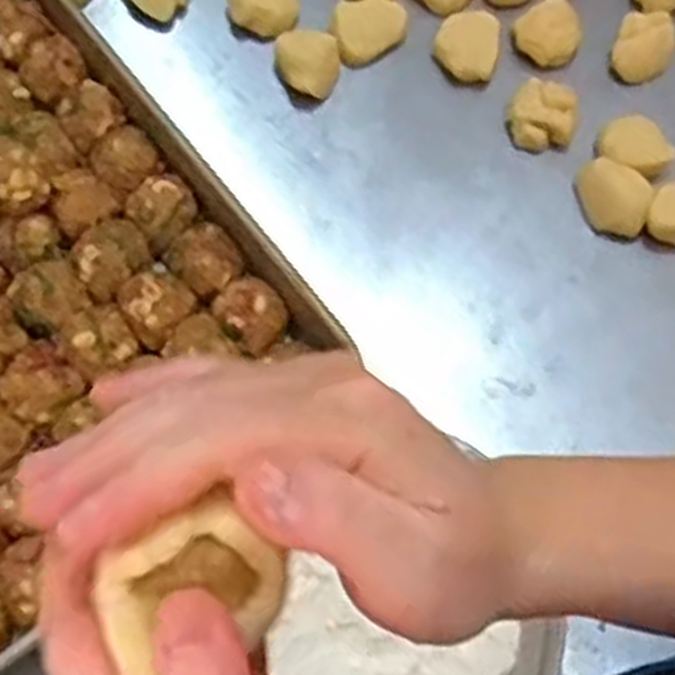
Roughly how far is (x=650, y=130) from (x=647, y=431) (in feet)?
0.657

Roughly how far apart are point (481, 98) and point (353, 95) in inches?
3.67

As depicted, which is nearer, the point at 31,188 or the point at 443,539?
the point at 443,539

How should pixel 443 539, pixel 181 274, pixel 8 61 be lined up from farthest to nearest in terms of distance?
pixel 8 61
pixel 181 274
pixel 443 539

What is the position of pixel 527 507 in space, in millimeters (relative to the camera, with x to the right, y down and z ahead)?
(57, 50, 314)

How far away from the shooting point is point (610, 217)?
676 millimetres

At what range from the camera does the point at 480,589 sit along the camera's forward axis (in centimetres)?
28.9

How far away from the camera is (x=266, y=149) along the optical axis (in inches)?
27.76

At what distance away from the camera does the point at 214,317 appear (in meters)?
0.601

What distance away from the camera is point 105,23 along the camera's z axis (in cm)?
73.2

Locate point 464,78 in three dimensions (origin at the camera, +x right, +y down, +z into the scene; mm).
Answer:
(89, -182, 712)

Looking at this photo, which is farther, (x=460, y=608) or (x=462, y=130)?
(x=462, y=130)

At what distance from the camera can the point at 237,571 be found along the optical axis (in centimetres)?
28.1

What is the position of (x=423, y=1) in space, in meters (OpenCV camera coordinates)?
(0.063, -0.248, 0.741)

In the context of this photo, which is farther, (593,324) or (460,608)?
(593,324)

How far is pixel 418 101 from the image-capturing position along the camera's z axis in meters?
0.722

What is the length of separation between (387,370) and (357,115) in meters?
0.185

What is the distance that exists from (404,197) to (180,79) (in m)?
0.181

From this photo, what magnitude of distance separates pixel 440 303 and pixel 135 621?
421mm

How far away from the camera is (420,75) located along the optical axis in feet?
2.391

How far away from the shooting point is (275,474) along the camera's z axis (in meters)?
0.250

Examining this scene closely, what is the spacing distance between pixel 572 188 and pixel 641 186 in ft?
0.165

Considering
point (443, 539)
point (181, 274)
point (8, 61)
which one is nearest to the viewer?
point (443, 539)
